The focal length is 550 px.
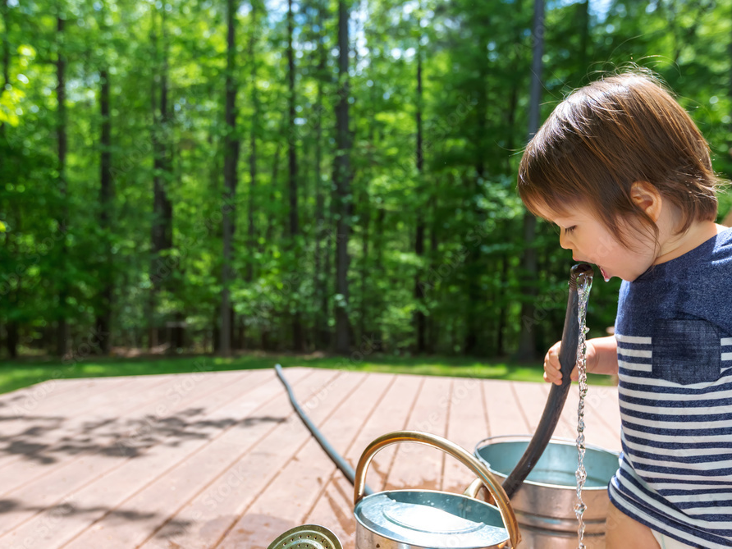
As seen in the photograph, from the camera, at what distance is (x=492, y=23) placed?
10.1 metres

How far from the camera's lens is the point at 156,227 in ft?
38.3

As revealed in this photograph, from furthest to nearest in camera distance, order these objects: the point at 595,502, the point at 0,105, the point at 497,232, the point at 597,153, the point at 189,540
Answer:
the point at 497,232 → the point at 0,105 → the point at 189,540 → the point at 595,502 → the point at 597,153

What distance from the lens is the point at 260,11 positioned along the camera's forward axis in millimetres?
10612

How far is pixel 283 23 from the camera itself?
1046 cm

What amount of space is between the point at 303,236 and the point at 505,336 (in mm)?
5854

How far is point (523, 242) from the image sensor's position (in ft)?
28.9

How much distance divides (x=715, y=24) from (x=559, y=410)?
12162 millimetres

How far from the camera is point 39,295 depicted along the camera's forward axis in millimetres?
9907

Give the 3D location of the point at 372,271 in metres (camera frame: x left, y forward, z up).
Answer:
(-0.15, 12.01, 0.07)

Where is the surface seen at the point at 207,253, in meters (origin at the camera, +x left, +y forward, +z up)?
(3.18, 11.07, 0.41)

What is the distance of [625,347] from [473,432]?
5.35 feet

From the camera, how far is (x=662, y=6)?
10.0m

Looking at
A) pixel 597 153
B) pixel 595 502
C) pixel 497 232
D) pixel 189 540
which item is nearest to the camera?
pixel 597 153

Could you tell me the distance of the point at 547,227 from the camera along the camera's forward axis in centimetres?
1033

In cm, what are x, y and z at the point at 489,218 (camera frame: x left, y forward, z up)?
(-208, 922, 94)

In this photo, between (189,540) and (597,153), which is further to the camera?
(189,540)

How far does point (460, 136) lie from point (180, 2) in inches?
226

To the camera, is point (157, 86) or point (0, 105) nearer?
point (0, 105)

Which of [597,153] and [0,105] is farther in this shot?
[0,105]

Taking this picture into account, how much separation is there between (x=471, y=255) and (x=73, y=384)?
841cm

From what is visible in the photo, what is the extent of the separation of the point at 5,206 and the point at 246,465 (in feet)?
31.4

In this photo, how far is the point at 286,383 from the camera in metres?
3.44
